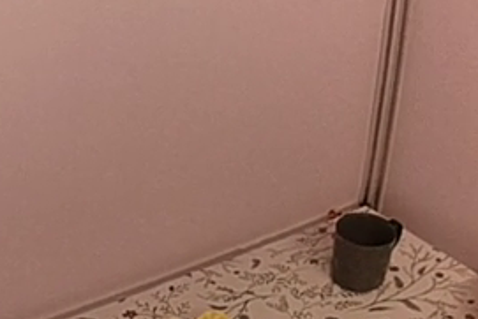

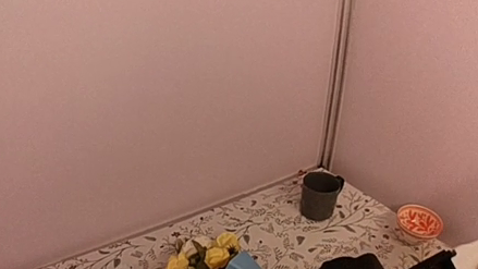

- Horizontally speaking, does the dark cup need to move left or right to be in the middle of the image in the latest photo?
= left
